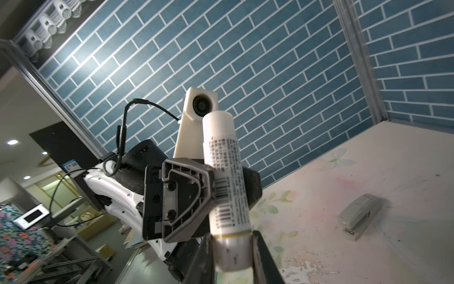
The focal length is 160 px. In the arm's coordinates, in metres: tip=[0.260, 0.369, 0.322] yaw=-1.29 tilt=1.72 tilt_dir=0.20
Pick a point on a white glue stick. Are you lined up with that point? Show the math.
White glue stick: pixel (222, 169)
Where the gripper would land, going straight down: (229, 240)
Gap right in the image: about 0.015 m, ignoring height (the point only appears left of the landing spot because of the viewpoint)
Gap up in the image: about 0.015 m
Image right, in the arm's axes = (cos(yaw), sin(yaw)) = (cos(-1.29), sin(-1.29)) = (0.277, -0.961)
Image up, in the arm's axes = (-sin(yaw), cos(yaw)) = (0.961, 0.277)
Move = gap right * image right + gap up * image up = 0.015 * (0.277, -0.961) + 0.015 * (0.961, 0.277) = (0.019, -0.010) m
New position = tip + move = (0.260, 0.369) + (0.019, -0.010) = (0.279, 0.359) m
Length of the move = sqrt(0.019^2 + (-0.010)^2) = 0.021 m
Lined up (within 0.02 m)? 0.021 >= 0.02, so no
